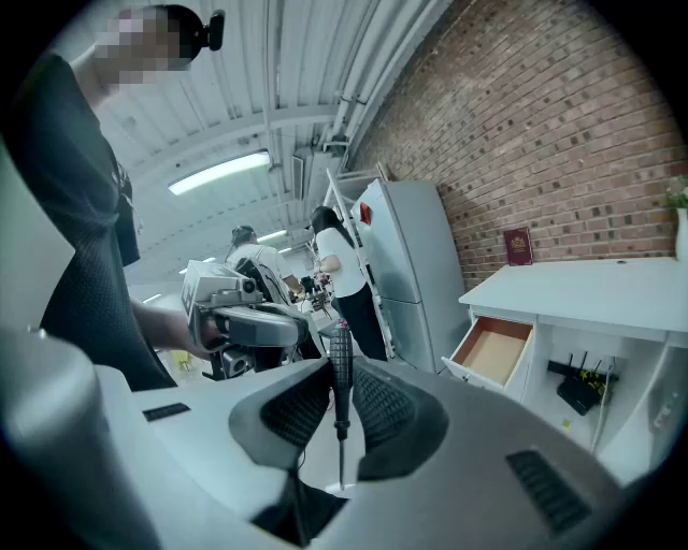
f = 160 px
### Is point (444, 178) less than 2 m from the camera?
yes

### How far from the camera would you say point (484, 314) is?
It's 0.609 m away.

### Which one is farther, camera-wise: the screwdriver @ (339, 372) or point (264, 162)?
Point (264, 162).

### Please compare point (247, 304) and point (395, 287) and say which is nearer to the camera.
Pretty sure it's point (247, 304).

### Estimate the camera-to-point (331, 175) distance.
The depth is 1.399 m.

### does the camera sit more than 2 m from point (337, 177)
no

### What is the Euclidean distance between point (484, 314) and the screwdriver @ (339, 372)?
Straight line: 0.843 m.

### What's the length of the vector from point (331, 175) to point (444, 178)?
It's about 0.989 m.

